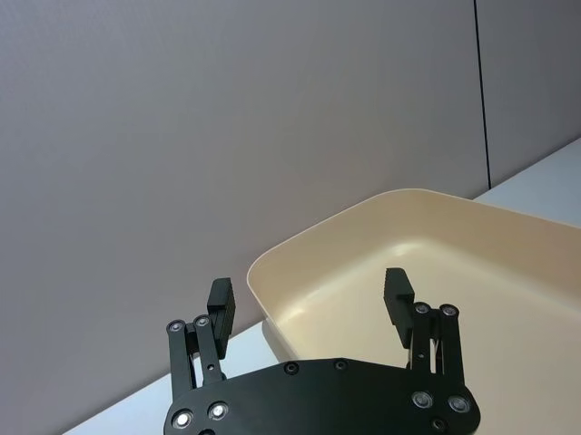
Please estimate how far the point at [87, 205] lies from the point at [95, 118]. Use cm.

Approximately 7.5 cm

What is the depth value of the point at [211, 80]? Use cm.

Approximately 33.1 cm

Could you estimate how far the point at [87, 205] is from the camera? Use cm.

Approximately 30.9 cm

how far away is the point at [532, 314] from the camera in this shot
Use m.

Approximately 0.323 m

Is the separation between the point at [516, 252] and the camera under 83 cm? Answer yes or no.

Yes

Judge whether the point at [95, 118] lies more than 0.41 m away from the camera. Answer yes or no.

No

